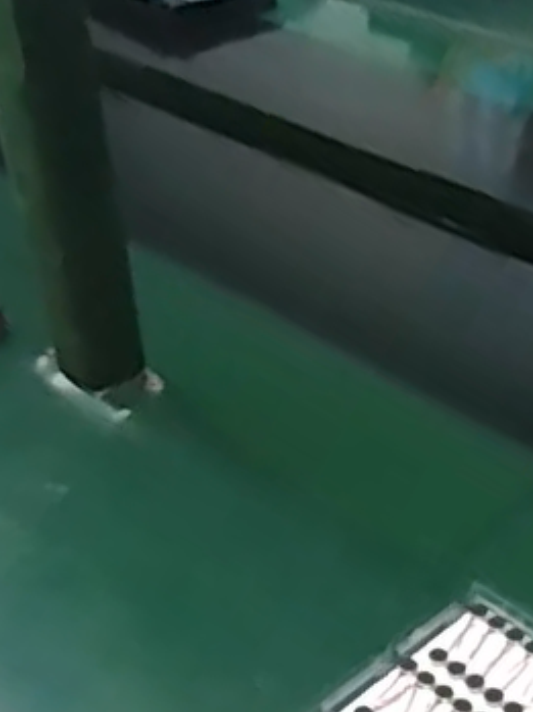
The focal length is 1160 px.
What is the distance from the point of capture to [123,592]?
0.597m

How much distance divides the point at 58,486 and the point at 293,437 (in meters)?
0.145

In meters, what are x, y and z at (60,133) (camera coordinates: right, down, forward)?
(-0.111, -0.118, 0.663)

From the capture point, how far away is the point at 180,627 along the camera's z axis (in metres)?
0.572

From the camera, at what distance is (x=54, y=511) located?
663mm

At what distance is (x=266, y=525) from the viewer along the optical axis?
0.650 metres

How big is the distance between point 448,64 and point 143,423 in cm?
88.0

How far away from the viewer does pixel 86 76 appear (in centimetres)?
67.5

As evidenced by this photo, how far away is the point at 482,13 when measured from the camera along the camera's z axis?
4.696 ft

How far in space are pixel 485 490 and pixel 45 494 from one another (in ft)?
0.840

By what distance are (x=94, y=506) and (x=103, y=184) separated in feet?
0.609

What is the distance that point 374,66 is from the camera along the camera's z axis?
1.418 meters

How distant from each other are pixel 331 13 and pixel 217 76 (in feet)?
1.289

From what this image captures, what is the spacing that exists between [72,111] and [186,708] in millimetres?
335

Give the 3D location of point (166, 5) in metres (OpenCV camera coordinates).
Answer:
(-0.104, -0.369, 1.322)

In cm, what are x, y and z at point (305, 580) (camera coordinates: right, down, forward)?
(2.0, 11.8, 60.3)

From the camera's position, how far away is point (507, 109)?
5.429ft

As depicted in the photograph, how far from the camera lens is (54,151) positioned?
0.665 metres
